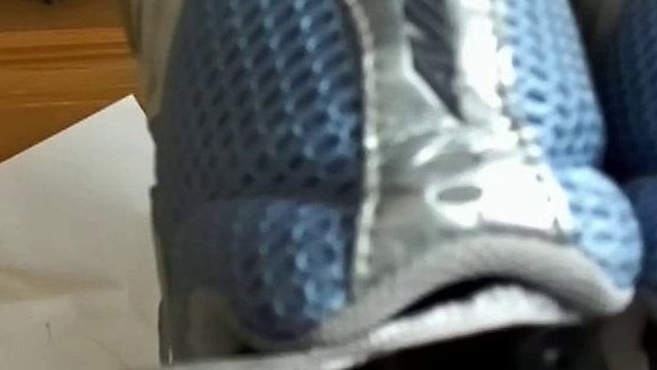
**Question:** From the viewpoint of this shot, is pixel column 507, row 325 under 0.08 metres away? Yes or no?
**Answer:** No.

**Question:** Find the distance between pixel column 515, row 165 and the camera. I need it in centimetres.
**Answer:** Pixel column 515, row 165 sits about 10 centimetres away.

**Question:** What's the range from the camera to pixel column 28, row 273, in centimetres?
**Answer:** 43 centimetres from the camera.

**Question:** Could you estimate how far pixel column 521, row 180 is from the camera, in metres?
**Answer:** 0.10 metres or so.

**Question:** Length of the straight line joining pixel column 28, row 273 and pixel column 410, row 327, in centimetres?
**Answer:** That's roughly 37 centimetres.

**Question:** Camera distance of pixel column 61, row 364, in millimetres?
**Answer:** About 451 millimetres.

